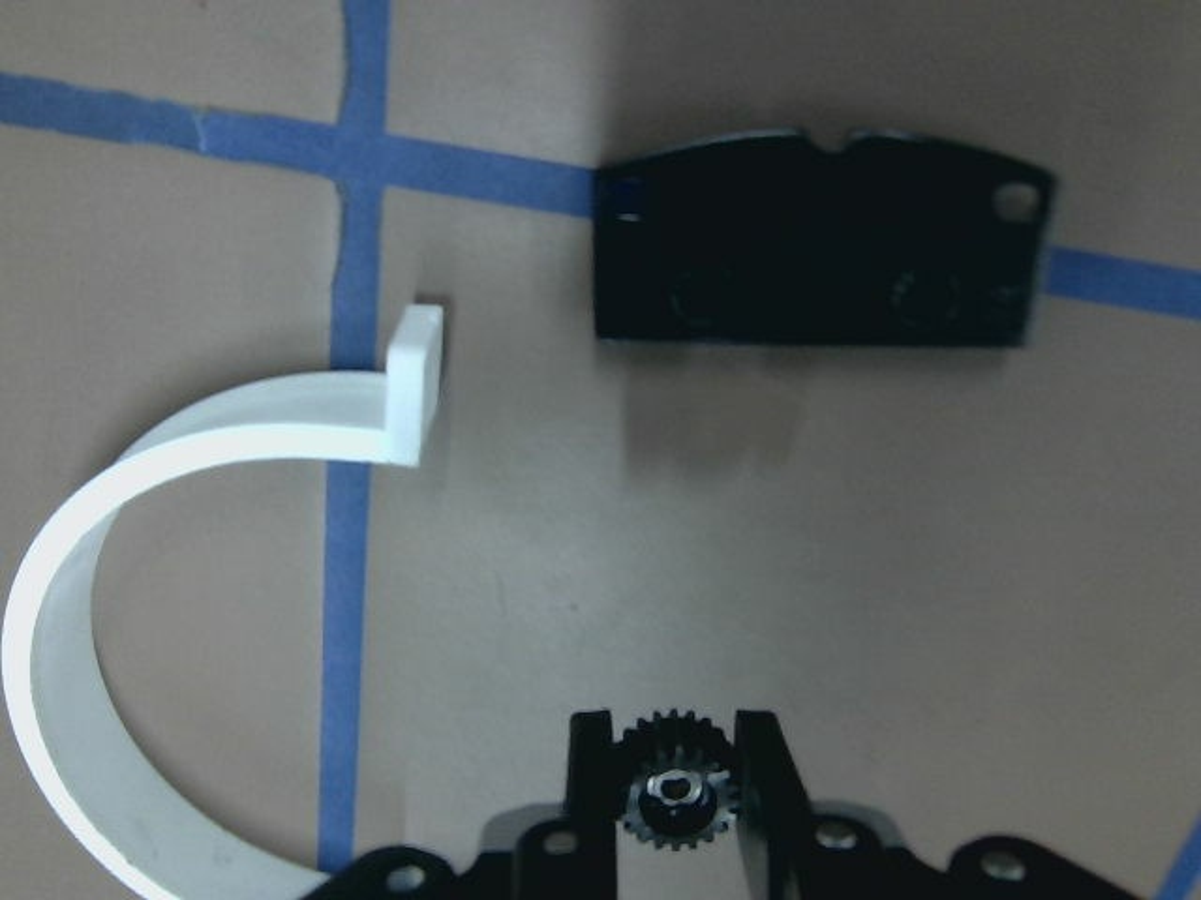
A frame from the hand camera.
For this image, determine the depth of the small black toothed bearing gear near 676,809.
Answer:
15.3 cm
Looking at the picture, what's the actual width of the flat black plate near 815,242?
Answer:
3.7 cm
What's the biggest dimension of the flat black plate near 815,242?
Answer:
8.7 cm
